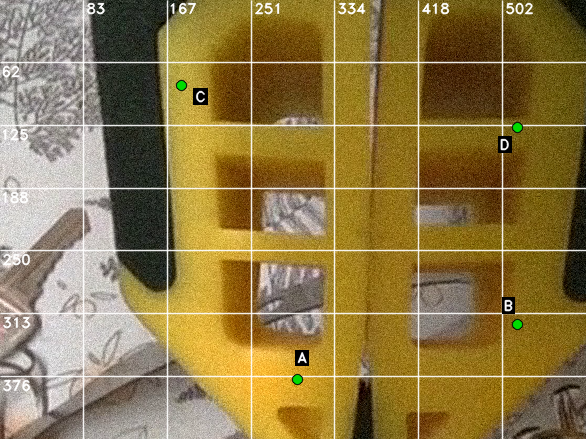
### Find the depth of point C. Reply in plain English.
In this image, the depth of point C is roughly 7.9 cm.

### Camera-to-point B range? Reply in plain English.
In this image, the depth of point B is roughly 8.3 cm.

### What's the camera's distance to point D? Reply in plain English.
From the viewpoint of this photo, point D is 7.7 cm away.

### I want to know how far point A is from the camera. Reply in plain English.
From where the picture was taken, point A is about 8.6 cm away.

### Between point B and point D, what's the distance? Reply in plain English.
Between point B and point D, the distance is 2.0 cm.

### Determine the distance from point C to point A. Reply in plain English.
The direct distance between point C and point A works out to 3.2 cm.

